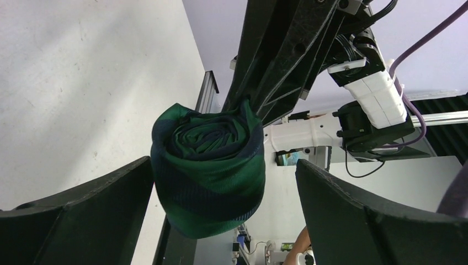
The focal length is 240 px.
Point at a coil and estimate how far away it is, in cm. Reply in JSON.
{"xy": [209, 165], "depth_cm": 10.5}
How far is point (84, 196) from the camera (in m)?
0.083
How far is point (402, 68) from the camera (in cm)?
76.0
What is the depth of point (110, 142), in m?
0.300
